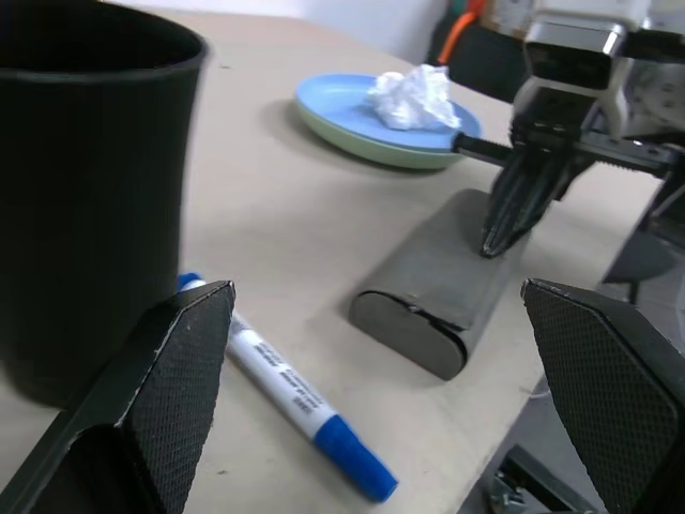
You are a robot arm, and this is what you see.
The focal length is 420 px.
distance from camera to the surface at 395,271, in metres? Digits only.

0.203

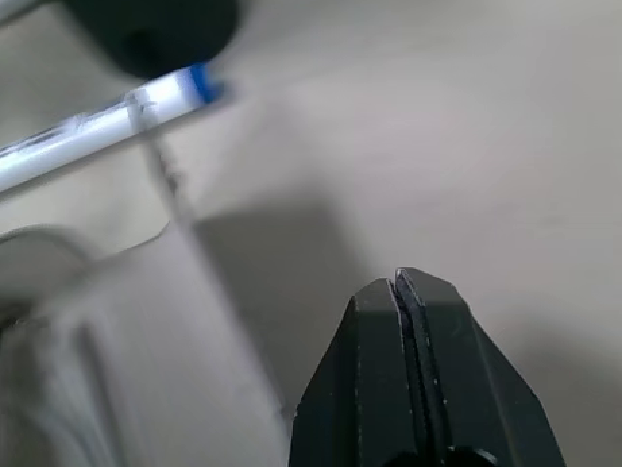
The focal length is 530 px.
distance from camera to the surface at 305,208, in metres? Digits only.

0.151

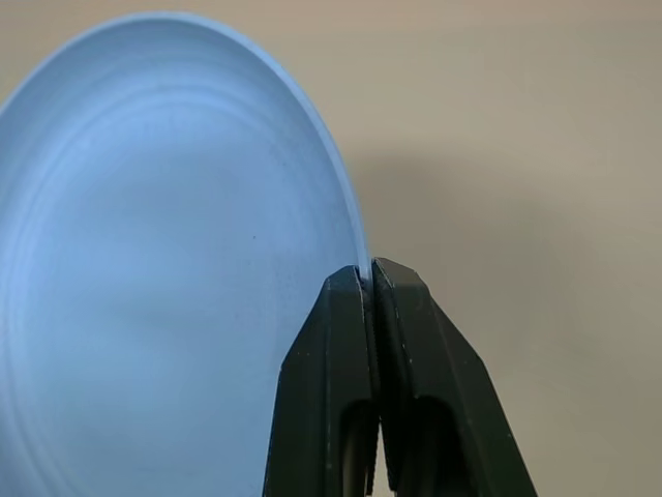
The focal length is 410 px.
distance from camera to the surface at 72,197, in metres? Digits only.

0.168

